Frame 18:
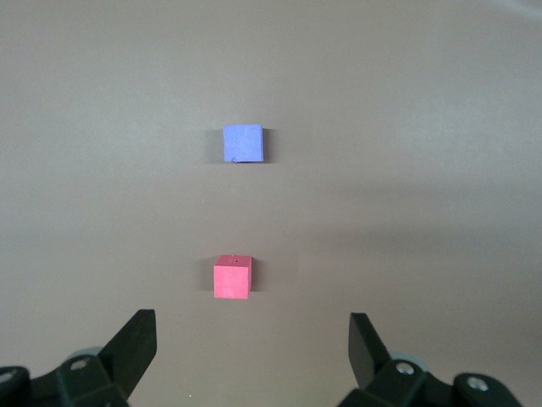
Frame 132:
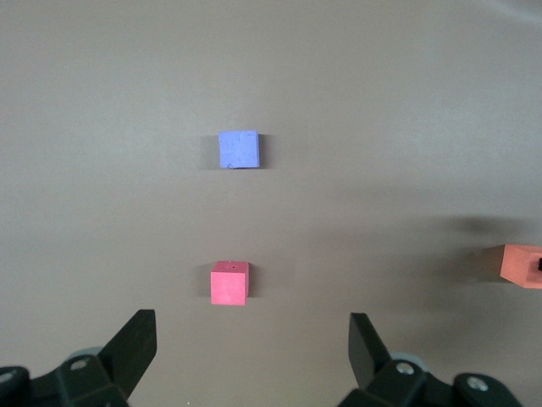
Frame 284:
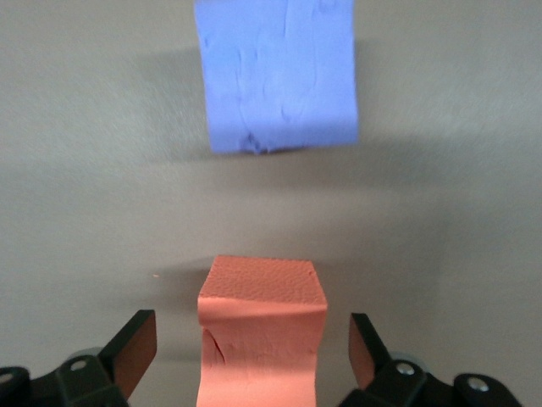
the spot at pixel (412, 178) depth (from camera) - 197 mm
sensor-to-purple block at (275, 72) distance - 129 mm
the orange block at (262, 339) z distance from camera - 149 mm
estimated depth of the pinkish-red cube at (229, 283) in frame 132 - 566 mm
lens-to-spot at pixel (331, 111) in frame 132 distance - 578 mm
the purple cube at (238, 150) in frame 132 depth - 534 mm
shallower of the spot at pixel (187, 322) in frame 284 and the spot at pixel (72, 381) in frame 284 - The spot at pixel (72, 381) in frame 284
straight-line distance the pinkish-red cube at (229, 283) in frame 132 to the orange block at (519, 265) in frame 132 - 507 mm
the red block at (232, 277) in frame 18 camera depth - 569 mm
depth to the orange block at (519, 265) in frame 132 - 569 mm
